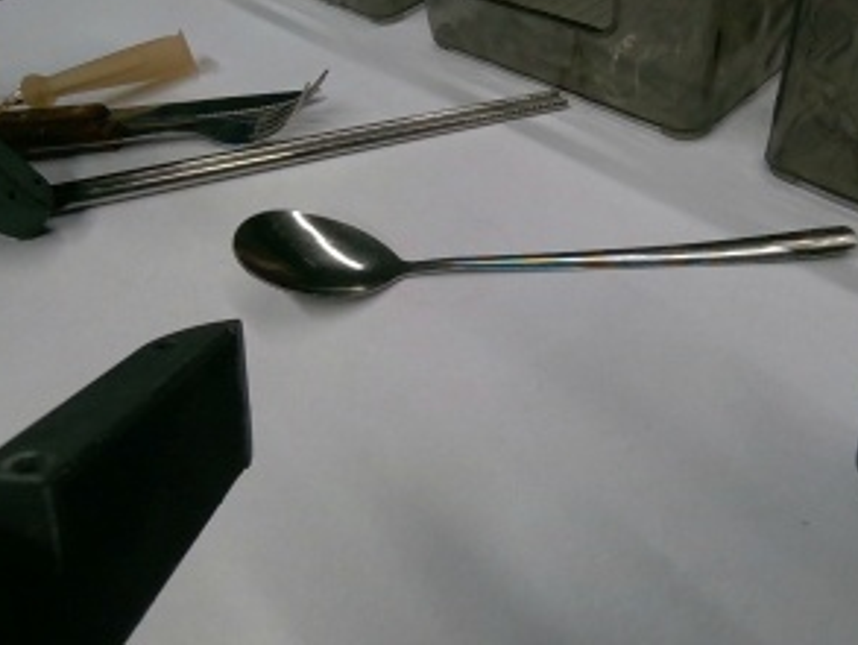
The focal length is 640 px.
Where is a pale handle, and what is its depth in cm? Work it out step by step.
Pixel: (159, 60)
Opposite edges: (22, 94), (190, 52)
Apparent span = √((190 − 22)² + (94 − 52)²) = 173 px
Physical span ≈ 8.1 cm
Distance from the camera = focal length × physical span ÷ apparent span = 640 × 8.1 ÷ 173 = 30.0 cm
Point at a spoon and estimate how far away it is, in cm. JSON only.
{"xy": [300, 250], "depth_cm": 19.4}
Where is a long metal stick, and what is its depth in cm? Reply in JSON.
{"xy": [80, 194], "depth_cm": 25.8}
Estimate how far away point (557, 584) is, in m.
0.132
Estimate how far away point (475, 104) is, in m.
0.260
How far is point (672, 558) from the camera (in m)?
0.132
